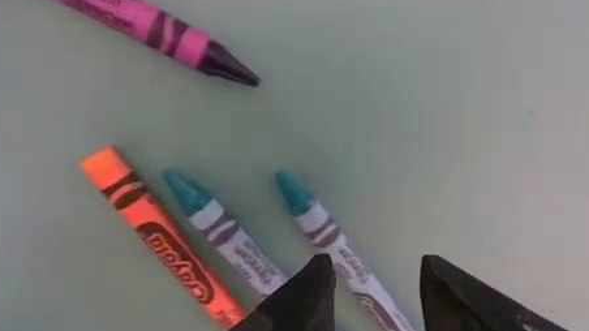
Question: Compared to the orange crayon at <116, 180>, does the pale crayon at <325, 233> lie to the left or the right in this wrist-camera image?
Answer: Right

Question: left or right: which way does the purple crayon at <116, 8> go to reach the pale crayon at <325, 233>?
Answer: Right

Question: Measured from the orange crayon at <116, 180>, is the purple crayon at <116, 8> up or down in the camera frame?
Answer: Up

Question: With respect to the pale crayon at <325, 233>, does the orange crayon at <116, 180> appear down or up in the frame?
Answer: Up

